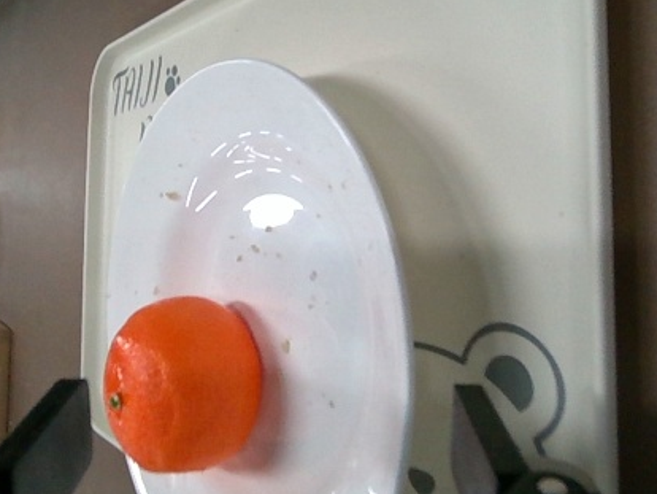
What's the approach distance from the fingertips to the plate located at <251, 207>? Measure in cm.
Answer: 14.2 cm
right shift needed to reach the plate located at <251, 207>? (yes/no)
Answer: No
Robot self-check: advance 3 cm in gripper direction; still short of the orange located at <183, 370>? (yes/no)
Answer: Yes
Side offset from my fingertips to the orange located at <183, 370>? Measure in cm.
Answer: Left 4.2 cm
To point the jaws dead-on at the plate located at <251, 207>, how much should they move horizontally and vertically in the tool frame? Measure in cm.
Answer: Left 2.0 cm; up 2.7 cm
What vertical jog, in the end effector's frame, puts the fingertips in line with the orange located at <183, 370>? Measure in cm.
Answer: Down 2.9 cm
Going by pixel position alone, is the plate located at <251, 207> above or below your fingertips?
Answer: Above
